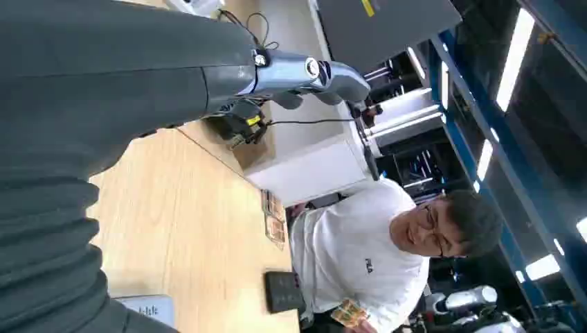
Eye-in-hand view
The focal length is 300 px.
point (426, 20) observed depth - 581 millimetres
point (105, 218) observed depth - 318 millimetres
point (268, 187) observed depth - 701 millimetres
point (271, 177) observed depth - 669 millimetres
point (131, 186) observed depth - 362 millimetres
point (513, 161) observed depth - 3958 millimetres
